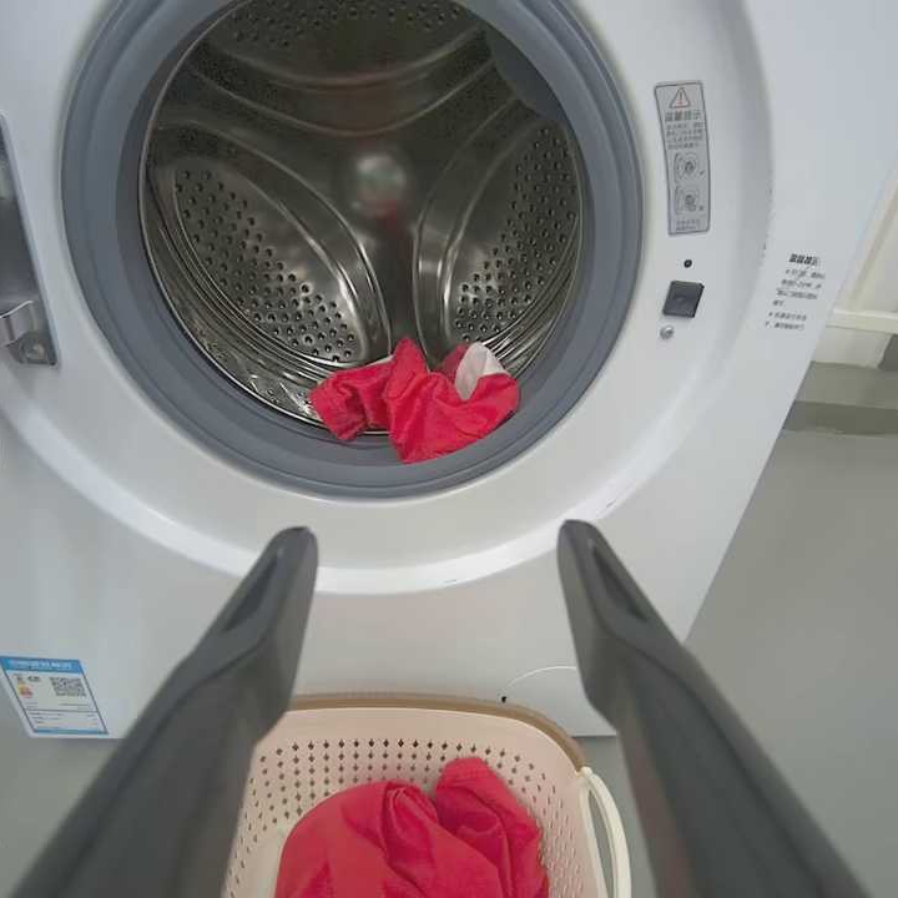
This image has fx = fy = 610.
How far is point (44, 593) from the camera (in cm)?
43.8
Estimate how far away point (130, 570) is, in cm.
43.3
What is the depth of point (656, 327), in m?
0.387
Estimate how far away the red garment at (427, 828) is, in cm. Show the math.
True span ~ 19.4 cm
Edge pixels: (294, 828), (539, 828)
Apparent span = 539 - 294 = 245 px
Distance from the camera = focal length * true span / apparent span = 610 * 19.4 / 245 = 48.3 cm
